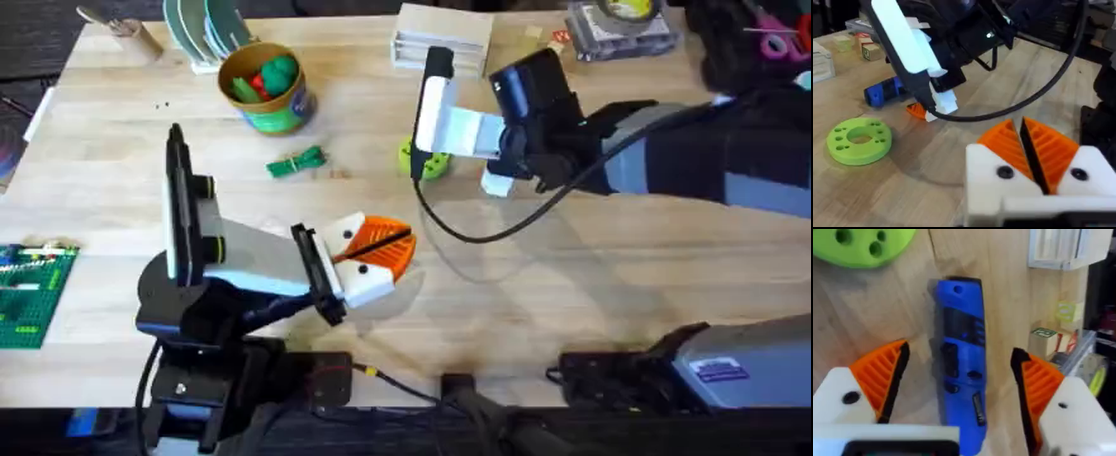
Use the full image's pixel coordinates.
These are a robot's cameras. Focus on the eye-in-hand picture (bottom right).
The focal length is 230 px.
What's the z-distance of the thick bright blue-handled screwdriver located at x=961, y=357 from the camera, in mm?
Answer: approximately 206 millimeters
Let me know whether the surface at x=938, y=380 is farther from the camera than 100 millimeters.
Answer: yes
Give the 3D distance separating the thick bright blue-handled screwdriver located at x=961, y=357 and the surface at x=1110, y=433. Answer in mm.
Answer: approximately 118 millimeters
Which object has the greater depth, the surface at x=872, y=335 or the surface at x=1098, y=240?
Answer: the surface at x=1098, y=240
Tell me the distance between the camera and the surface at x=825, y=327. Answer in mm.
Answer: approximately 152 millimeters
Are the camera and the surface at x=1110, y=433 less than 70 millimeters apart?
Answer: no
